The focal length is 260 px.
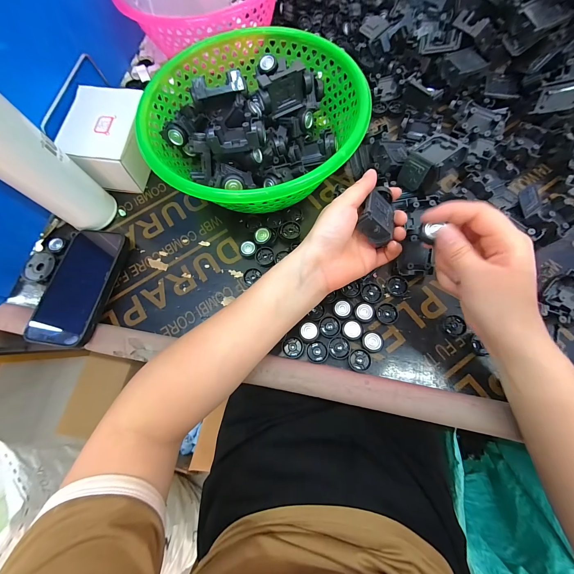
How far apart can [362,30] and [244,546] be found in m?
0.693

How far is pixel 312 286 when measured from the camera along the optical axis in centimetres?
23.8

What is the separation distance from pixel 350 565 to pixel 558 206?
17.88 inches

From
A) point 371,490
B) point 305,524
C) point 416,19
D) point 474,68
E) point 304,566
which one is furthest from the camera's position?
point 416,19

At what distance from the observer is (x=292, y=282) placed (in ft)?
0.769

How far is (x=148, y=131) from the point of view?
11.38 inches

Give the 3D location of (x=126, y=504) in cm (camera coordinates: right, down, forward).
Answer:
(-11.2, 15.2, 18.0)

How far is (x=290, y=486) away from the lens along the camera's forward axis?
1.040 feet

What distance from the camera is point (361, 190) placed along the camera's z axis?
0.242 meters

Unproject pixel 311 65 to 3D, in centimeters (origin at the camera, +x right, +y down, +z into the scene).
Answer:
(3.2, -28.7, 33.2)

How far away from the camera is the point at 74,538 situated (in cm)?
16.0

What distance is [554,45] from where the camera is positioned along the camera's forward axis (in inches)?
12.74

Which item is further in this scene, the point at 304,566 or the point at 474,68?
the point at 474,68

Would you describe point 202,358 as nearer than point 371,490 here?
Yes

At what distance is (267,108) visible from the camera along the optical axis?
29.1cm

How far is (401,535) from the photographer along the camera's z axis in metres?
0.273

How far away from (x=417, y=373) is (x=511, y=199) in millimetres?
253

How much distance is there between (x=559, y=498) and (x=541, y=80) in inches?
18.73

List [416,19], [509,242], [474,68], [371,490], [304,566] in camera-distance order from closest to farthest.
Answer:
[509,242] → [304,566] → [371,490] → [474,68] → [416,19]

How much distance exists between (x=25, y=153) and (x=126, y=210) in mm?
118

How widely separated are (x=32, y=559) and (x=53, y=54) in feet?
1.697

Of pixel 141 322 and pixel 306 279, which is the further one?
pixel 141 322

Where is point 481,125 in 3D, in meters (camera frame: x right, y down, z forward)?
(0.269, -0.223, 0.354)
